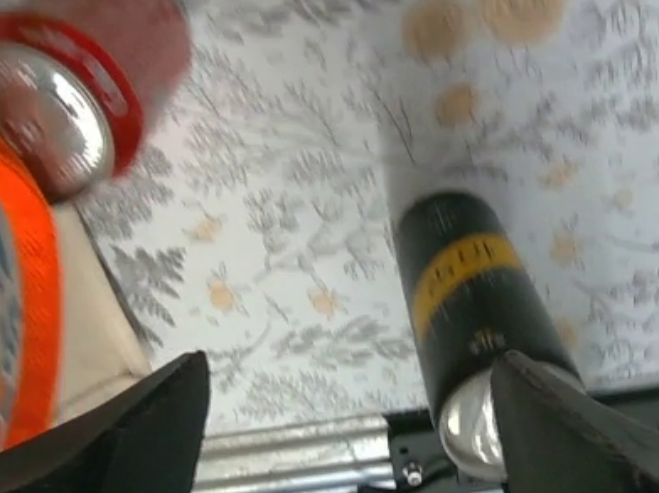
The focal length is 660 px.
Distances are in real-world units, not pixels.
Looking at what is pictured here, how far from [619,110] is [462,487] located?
279mm

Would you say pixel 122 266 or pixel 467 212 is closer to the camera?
pixel 467 212

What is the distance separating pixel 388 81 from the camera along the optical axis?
0.319 meters

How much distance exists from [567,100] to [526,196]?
0.054 metres

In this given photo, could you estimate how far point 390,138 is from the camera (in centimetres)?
33.3

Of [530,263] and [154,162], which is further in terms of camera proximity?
[530,263]

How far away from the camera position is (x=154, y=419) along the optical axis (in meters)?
0.108

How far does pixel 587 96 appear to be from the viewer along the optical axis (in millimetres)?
322

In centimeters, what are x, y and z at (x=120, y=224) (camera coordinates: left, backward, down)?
(11.2, -35.9, -1.2)

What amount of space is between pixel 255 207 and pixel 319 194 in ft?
0.115

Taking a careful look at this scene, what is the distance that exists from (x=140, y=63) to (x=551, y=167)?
21.2 cm

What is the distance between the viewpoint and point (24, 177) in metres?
0.205

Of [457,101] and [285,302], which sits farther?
[285,302]

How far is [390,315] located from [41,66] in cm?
24.4

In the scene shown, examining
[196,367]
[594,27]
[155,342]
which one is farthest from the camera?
[155,342]

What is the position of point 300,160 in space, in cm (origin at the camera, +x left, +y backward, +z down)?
(1.4, -33.9, -4.3)

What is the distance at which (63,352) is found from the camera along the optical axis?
1.209 ft

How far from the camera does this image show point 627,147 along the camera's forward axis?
0.335 m

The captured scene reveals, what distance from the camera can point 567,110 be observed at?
32.5 centimetres

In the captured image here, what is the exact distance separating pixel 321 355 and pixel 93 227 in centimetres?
15.1

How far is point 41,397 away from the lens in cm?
21.4

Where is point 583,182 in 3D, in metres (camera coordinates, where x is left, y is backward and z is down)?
(-0.135, -0.345, -0.034)

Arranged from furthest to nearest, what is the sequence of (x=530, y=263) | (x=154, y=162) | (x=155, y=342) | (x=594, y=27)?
(x=155, y=342) > (x=530, y=263) > (x=154, y=162) > (x=594, y=27)
